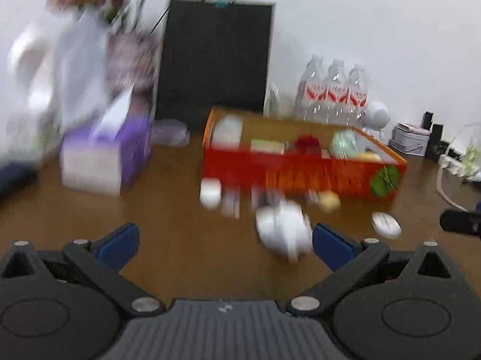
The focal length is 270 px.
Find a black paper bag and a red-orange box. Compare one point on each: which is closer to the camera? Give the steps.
Black paper bag: at (214, 63), depth ≈ 59.4 cm
Red-orange box: at (300, 172), depth ≈ 37.4 cm
Comparison: 37.4 < 59.4
Answer: red-orange box
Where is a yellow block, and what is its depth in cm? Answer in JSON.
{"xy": [329, 201], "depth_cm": 36.4}
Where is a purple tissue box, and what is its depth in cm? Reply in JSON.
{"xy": [105, 156], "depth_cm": 33.5}
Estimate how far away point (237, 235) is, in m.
0.296
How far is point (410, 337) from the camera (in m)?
0.039
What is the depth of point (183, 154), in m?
0.507
